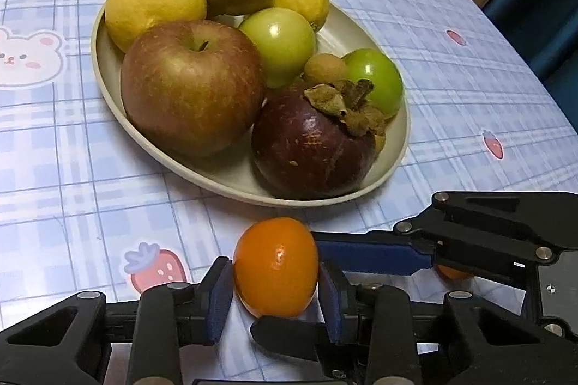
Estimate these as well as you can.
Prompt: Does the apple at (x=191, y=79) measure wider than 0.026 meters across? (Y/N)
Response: Y

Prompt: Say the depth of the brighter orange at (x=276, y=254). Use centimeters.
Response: 14 centimeters

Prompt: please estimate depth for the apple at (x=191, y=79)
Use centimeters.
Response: 15 centimeters

